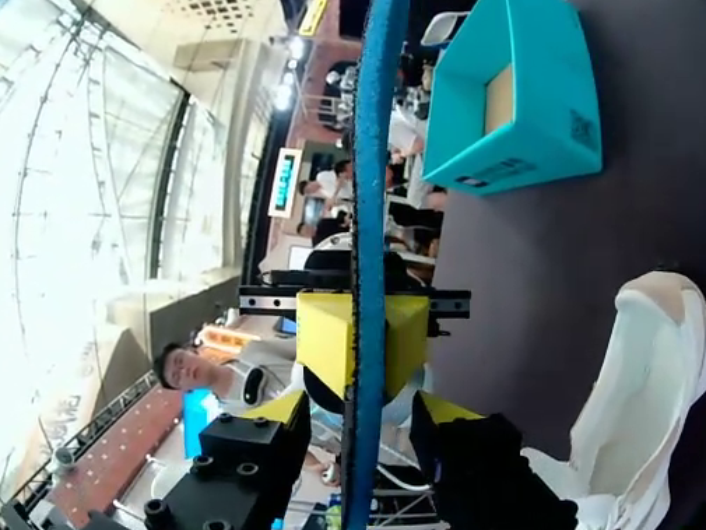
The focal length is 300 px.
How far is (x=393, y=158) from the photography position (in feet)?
8.004

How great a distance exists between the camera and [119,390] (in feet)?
11.467

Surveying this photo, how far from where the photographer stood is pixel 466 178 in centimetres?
48.5

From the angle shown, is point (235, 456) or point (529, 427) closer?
point (235, 456)

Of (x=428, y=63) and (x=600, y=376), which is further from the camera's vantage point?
(x=428, y=63)

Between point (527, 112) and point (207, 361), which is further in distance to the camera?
point (207, 361)

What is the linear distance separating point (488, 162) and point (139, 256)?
6.025 m

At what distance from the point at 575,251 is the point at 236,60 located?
6588mm

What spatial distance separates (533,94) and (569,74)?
9.0cm

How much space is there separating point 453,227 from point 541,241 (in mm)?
385

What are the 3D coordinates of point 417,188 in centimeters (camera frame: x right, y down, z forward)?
(49.1, -59.8, 218.5)

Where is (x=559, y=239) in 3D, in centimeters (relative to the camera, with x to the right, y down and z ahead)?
(28.0, -3.9, 32.8)

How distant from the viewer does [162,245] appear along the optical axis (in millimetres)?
5126

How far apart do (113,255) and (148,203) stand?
4.032 ft

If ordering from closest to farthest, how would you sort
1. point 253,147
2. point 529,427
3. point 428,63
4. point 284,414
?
point 284,414, point 529,427, point 428,63, point 253,147

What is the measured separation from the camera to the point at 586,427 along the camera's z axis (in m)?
0.136

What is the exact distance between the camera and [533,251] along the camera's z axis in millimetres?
389

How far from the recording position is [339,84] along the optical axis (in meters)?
4.044

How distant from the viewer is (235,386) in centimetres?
104.5

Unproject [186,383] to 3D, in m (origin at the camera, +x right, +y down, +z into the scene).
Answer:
(-0.653, 0.449, 0.947)

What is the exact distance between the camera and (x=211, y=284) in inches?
242.74

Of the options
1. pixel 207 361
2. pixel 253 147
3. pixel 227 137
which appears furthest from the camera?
pixel 253 147

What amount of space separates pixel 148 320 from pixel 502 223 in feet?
18.757
